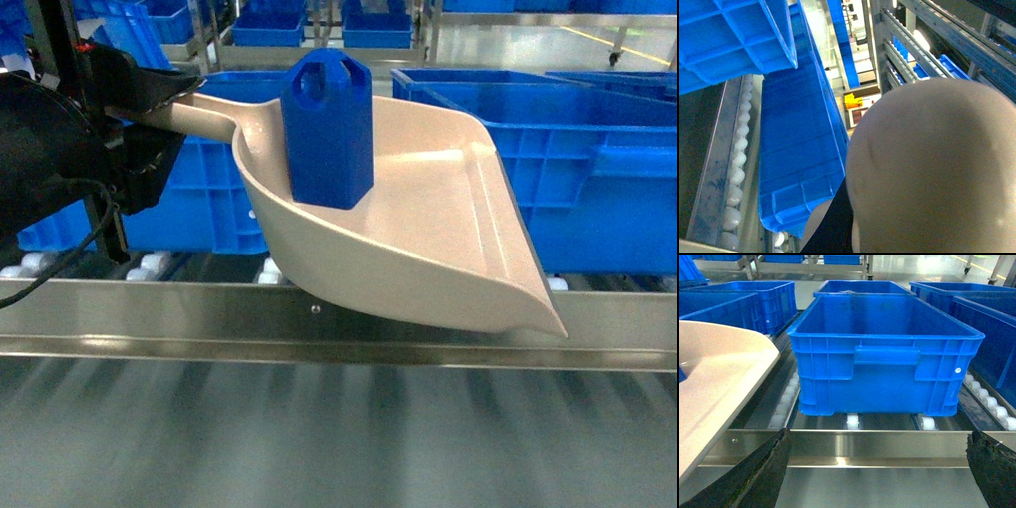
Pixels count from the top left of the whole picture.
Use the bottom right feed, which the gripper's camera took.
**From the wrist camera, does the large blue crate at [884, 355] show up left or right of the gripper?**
right

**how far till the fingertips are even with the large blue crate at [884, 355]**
about 23.9 cm

